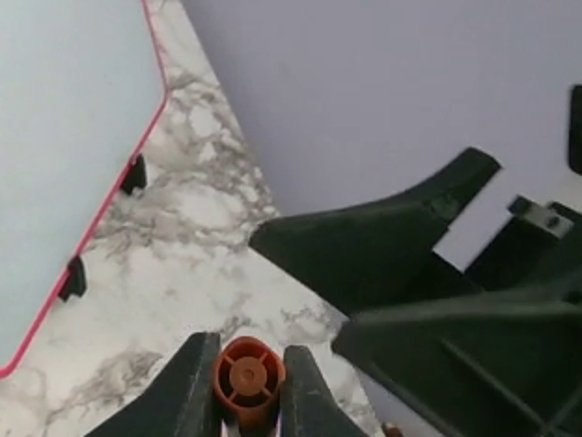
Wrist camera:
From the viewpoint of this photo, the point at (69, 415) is 516 millimetres away.
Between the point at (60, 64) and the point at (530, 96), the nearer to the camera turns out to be the point at (60, 64).
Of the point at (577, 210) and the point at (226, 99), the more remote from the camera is the point at (226, 99).
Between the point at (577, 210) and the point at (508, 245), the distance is 33 millimetres.
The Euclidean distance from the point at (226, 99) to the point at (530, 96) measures 373 millimetres.
